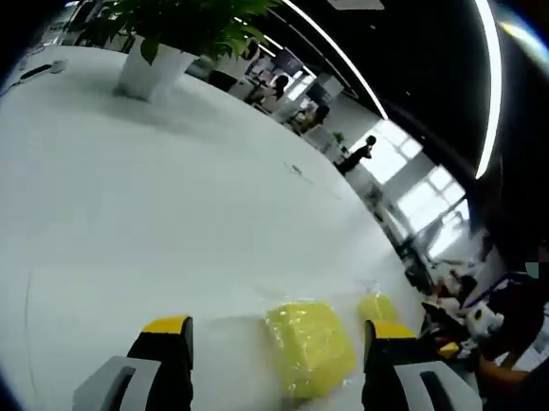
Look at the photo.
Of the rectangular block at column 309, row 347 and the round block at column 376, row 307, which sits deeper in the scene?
round block
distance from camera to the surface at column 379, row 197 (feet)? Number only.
14.8
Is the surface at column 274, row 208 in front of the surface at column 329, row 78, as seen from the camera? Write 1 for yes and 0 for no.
1
